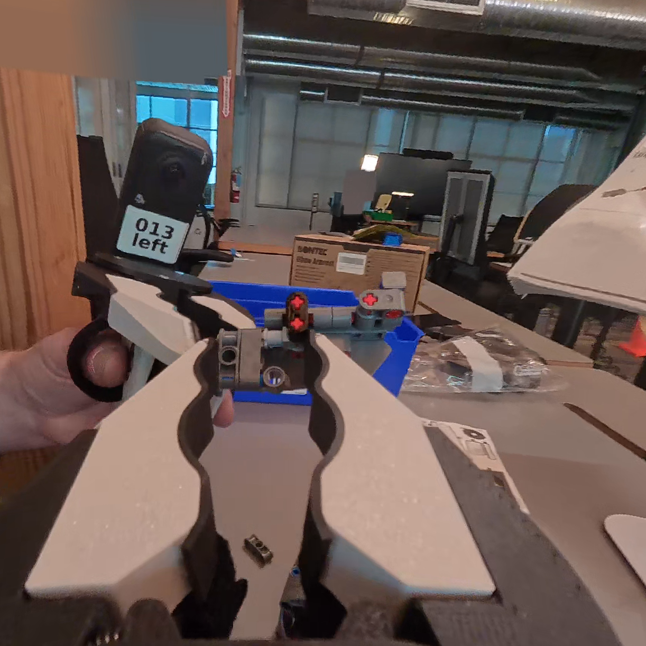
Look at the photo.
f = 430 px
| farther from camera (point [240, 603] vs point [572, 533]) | point [572, 533] |
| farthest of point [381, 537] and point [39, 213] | point [39, 213] |
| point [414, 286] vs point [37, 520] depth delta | 0.880 meters |
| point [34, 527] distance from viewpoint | 0.060 meters |
